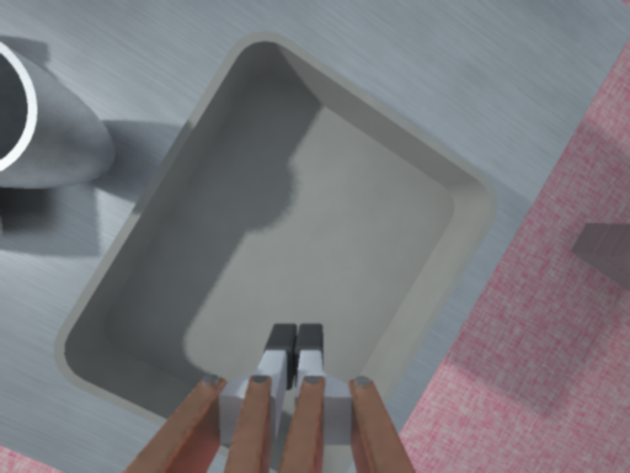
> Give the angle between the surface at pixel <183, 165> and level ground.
90 deg
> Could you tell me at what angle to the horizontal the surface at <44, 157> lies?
89 deg
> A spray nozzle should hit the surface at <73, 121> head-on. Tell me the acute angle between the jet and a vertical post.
88 deg
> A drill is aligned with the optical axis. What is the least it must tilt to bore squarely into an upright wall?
82 deg
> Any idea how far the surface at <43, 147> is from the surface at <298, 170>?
7 inches
